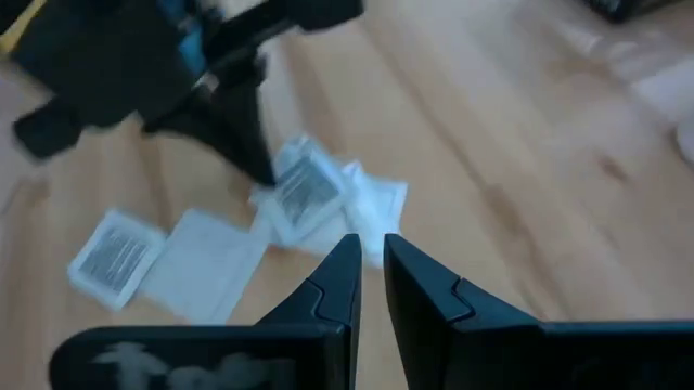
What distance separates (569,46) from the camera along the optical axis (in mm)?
241

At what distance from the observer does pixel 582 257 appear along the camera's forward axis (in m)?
0.182

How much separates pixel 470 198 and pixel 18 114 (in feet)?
1.251

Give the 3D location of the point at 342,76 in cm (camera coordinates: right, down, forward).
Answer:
(-0.3, -8.7, 26.5)

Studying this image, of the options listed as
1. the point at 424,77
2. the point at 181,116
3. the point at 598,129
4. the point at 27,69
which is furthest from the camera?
the point at 424,77

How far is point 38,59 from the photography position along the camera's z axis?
0.114 m

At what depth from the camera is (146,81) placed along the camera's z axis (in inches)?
5.23

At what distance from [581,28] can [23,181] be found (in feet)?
1.413

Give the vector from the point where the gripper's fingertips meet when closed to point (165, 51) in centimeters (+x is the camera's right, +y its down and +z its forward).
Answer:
(-7.6, -7.0, 1.9)

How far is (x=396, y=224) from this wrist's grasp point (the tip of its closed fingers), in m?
0.098

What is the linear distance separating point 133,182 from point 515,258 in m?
0.255

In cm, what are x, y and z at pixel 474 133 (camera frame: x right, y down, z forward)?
(8.2, -3.7, 22.4)

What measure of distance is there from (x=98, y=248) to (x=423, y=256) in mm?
233

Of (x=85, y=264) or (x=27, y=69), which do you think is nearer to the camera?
(x=27, y=69)

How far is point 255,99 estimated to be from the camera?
0.203m

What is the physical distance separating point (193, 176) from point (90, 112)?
116mm

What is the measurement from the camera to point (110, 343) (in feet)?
0.114

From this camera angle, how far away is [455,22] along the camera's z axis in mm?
270

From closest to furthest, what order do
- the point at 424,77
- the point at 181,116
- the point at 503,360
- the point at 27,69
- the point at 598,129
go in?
the point at 503,360
the point at 27,69
the point at 181,116
the point at 598,129
the point at 424,77

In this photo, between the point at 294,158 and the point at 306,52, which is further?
the point at 306,52

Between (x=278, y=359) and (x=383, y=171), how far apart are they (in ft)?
0.630

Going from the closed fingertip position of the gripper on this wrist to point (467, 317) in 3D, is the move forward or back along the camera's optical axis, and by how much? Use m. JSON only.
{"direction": "back", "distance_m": 0.050}

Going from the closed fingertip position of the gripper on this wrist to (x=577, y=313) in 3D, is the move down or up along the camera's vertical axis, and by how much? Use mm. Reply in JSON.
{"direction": "down", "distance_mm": 41}

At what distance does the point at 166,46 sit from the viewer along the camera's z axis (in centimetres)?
12.7

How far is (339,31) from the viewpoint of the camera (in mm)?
287

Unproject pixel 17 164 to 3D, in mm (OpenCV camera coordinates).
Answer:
(-263, -23, 281)

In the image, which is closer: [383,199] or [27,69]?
[27,69]
